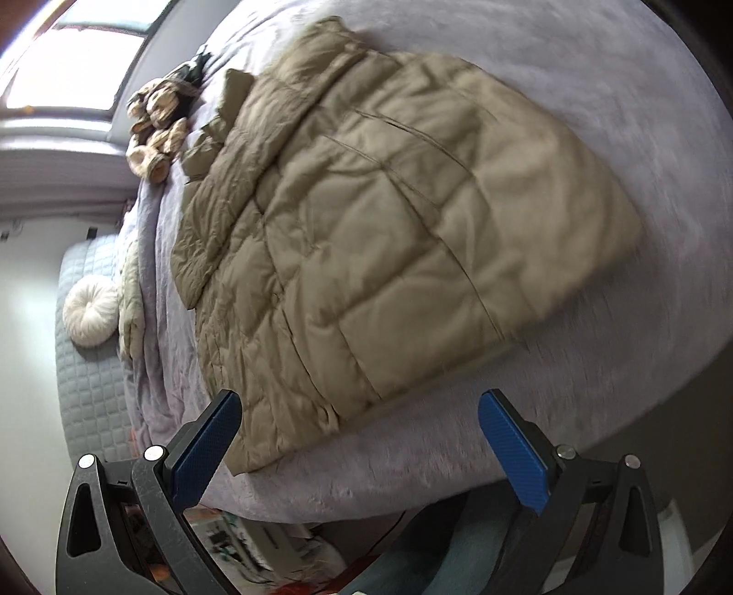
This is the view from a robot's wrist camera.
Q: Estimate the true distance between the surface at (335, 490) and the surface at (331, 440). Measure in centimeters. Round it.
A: The distance is about 7cm.
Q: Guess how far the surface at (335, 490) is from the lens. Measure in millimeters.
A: About 271mm from the camera.
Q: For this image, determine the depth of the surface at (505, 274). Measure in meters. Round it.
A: I'd estimate 0.15m.
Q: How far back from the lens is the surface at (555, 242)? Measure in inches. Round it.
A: It's roughly 5in from the lens.
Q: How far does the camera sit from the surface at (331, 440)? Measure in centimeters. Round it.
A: That's 27cm.
